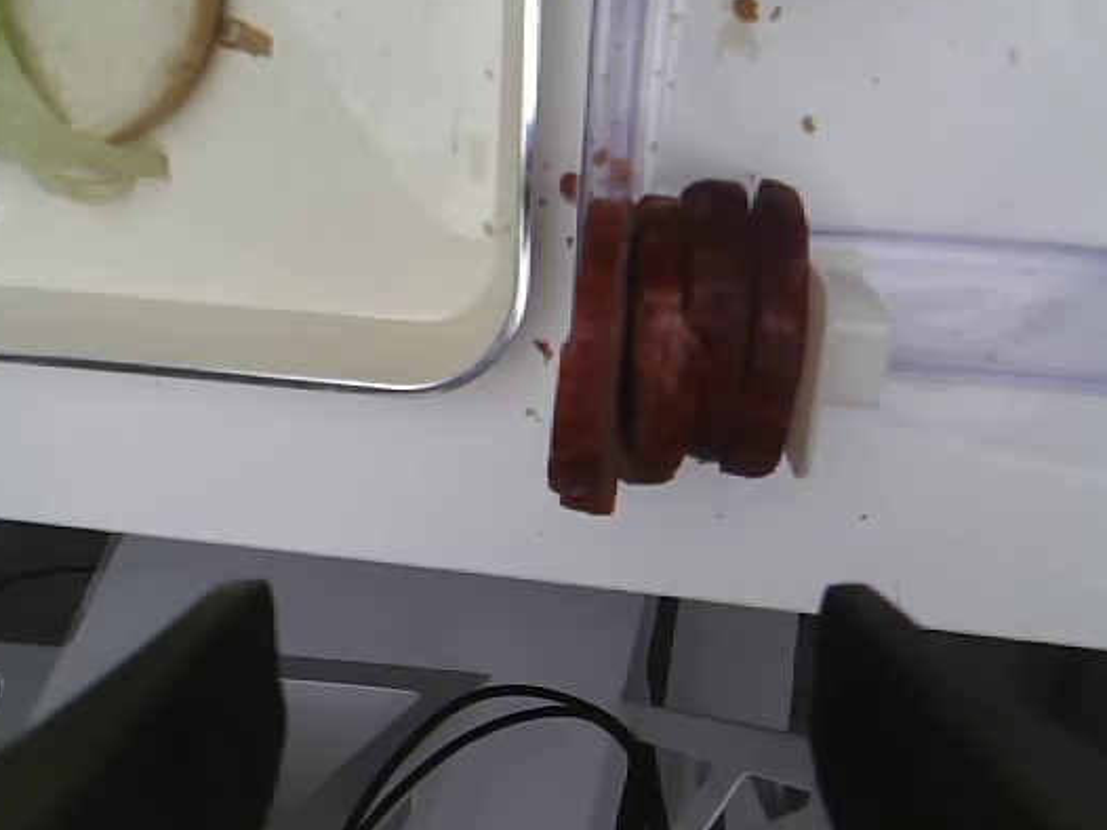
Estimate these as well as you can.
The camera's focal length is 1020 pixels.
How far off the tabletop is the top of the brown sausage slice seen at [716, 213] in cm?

5.8 cm.

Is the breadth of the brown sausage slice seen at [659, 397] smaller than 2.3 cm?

Yep.

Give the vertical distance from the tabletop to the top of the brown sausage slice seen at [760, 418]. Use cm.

5.9 cm.

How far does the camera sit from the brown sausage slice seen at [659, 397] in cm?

19.3 cm.

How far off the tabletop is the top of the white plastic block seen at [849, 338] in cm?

5.8 cm.

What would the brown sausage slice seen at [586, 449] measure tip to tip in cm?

5.8 cm.

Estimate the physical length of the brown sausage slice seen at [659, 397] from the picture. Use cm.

5.6 cm.

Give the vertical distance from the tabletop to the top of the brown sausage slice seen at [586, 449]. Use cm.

7.3 cm.

